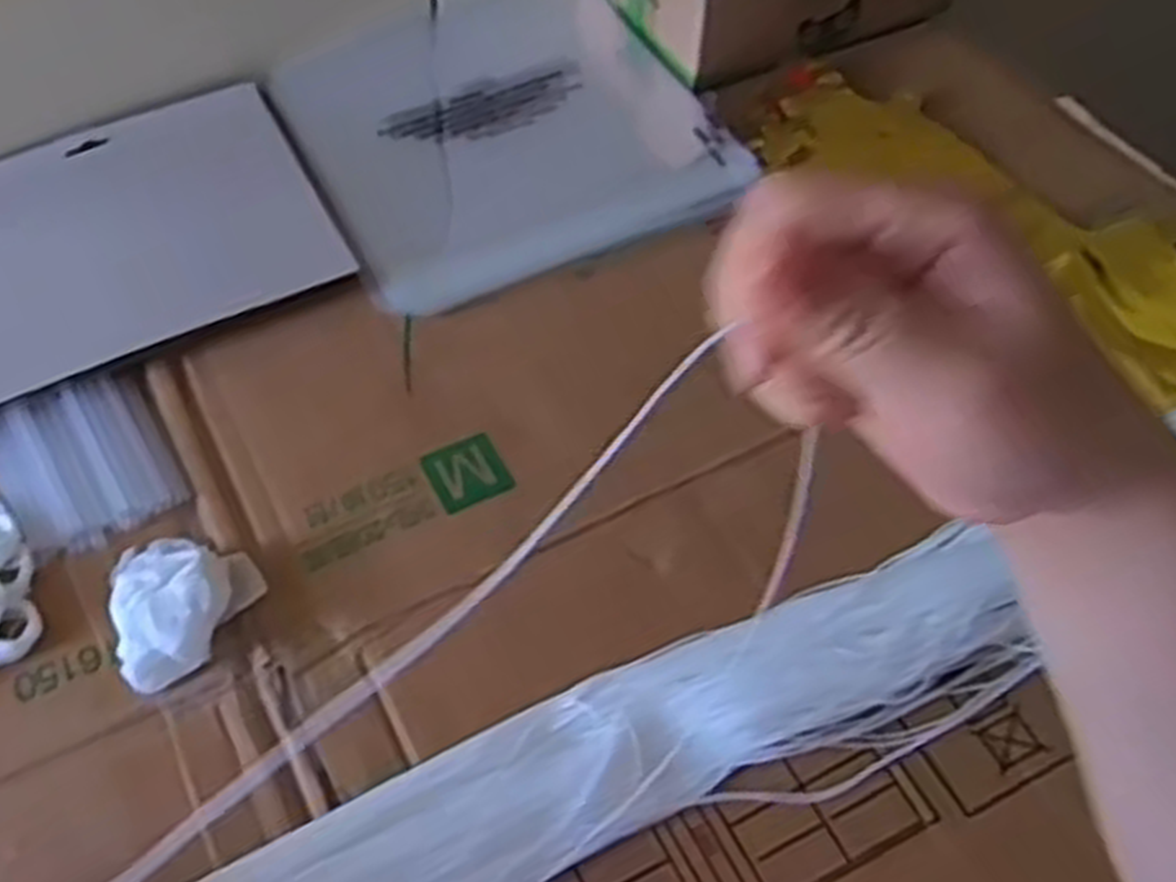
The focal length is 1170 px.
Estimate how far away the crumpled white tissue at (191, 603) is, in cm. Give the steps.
Endpoints: (110, 593), (266, 593)
Physical size: about 6.3 cm
Size in pixels = 266 - 110 = 156 px
Depth = focal length * physical size / size in pixels = 1170 * 6.3 / 156 = 47.2 cm
